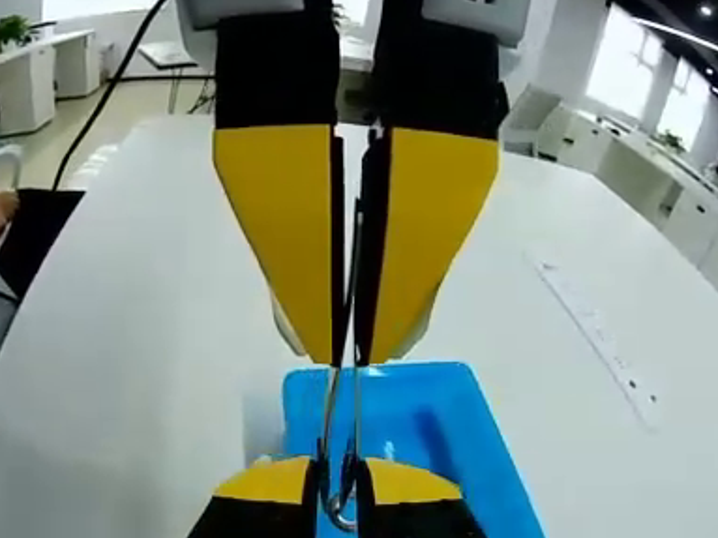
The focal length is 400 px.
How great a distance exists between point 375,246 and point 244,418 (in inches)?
8.36

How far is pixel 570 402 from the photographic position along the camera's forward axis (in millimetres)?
310

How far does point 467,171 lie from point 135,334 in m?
0.290

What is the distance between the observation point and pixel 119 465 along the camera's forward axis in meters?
0.189

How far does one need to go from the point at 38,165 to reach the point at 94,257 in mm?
2480

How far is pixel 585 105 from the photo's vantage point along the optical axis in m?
4.020

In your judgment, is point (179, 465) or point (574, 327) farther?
point (574, 327)

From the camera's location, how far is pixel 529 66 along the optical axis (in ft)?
11.759

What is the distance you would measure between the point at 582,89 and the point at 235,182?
5.057m

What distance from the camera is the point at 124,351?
25.8cm

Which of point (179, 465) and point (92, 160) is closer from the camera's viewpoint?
point (179, 465)

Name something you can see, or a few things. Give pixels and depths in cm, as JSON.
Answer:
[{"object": "white strip", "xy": [593, 332], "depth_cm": 39.8}, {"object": "blue container", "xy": [424, 445], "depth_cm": 25.0}]

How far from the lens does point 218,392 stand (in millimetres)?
253

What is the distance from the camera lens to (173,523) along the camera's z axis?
0.172 m

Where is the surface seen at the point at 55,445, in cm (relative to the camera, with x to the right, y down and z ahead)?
(-19.5, 11.3, 18.1)

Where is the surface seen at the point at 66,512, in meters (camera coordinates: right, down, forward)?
(-0.170, 0.142, 0.151)

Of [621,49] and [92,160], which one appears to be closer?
[92,160]

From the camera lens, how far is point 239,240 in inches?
15.69
